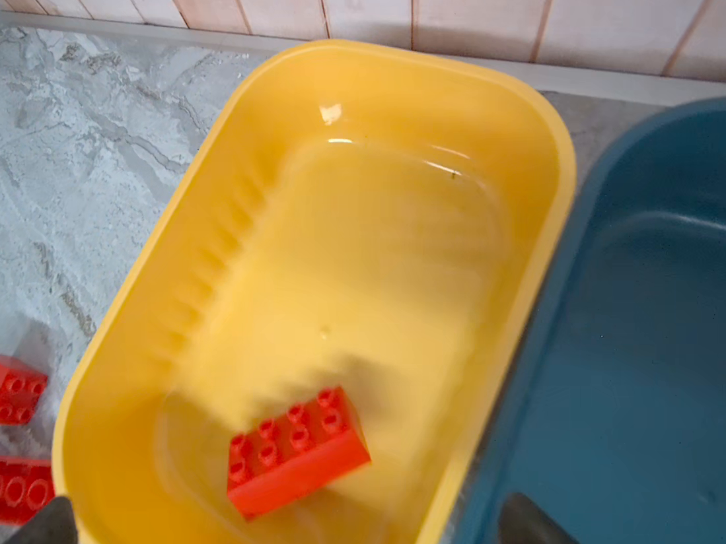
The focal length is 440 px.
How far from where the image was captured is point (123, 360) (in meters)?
0.198

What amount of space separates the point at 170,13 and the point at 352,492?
36.3cm

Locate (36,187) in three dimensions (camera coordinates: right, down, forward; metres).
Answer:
(-0.265, -0.064, 0.321)

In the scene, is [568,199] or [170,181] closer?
[568,199]

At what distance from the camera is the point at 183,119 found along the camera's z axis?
1.043 ft

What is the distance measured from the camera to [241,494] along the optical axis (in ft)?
0.597

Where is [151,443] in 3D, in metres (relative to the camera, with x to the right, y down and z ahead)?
(-0.110, 0.083, 0.214)

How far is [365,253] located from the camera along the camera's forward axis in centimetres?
25.3

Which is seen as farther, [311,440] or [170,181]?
[170,181]

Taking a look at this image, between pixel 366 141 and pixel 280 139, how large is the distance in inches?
2.08

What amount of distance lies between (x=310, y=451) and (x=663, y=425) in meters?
0.146

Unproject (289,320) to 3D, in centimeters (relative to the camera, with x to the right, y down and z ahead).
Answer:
(-4.3, 2.5, 24.6)

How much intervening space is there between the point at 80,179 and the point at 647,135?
35.0cm

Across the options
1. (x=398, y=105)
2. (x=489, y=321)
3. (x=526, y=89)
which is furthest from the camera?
(x=398, y=105)

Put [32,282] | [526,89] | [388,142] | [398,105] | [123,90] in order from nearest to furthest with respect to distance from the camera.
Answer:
[526,89] < [398,105] < [388,142] < [32,282] < [123,90]

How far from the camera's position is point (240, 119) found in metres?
0.224

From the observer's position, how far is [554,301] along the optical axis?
0.162 meters

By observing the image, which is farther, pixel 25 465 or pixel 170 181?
pixel 170 181

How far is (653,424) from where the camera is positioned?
0.674 ft

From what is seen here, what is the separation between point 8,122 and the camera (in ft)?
1.162

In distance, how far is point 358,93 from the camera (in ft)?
0.820

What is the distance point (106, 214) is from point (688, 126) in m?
0.327

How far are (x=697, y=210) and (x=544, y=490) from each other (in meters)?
0.136
